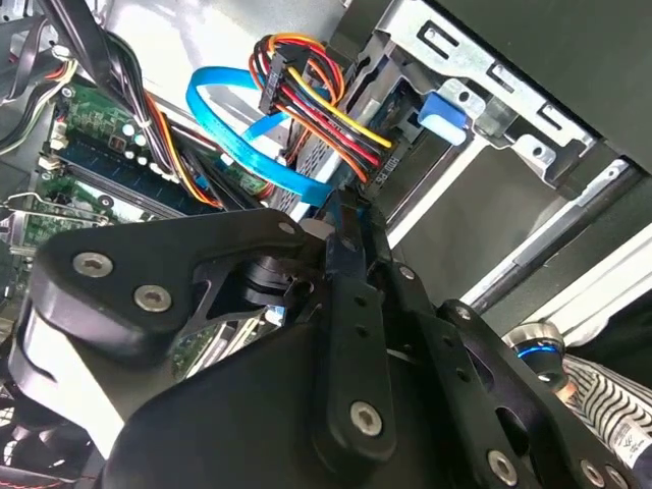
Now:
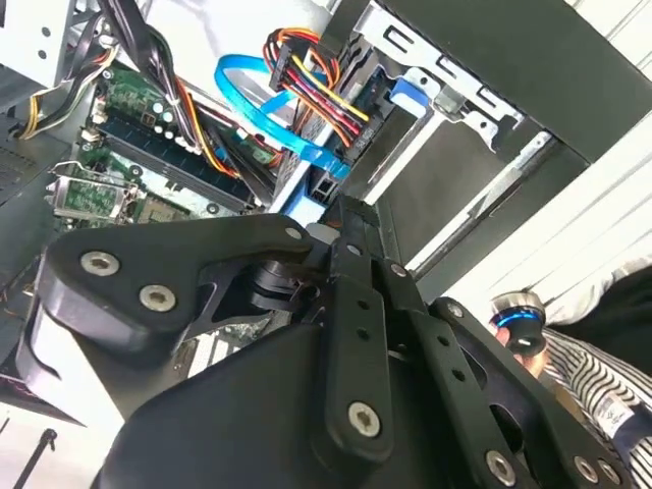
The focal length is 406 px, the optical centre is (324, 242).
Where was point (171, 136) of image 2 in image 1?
[145, 162]
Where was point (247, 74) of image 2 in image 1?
[231, 90]
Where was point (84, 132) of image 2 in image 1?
[41, 160]
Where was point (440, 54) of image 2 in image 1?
[493, 60]
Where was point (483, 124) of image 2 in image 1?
[537, 151]
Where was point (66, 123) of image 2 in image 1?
[22, 149]
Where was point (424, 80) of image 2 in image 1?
[464, 96]
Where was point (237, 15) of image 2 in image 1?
[220, 22]
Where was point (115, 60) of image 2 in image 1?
[76, 75]
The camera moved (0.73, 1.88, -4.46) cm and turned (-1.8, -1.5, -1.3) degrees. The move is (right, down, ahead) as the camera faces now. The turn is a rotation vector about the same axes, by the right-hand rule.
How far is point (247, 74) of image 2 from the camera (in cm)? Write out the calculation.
In image 1: (231, 90)
Lens distortion: small
Without the rotation = (231, 90) rotated by (1.8, 1.5, 1.3) degrees = (245, 74)
Shift in x = 245 − 247 = -2 px, too small to triangulate
Depth by eye ≈ 32.6 cm
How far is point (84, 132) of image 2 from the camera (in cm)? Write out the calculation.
In image 1: (41, 160)
Lens distortion: small
Without the rotation = (41, 160) rotated by (1.8, 1.5, 1.3) degrees = (57, 142)
Shift in x = 57 − 84 = -27 px
Pixels from centre = 57 − 324 = -267 px
Depth = (focal length × move right − pixels from centre × move ahead) / shift = (406 × 0.73 − (-267) × (-4.46)) / (-27) = (296.38 − 1190.82) / (-27) = -894.44 / (-27) = 33.1 cm
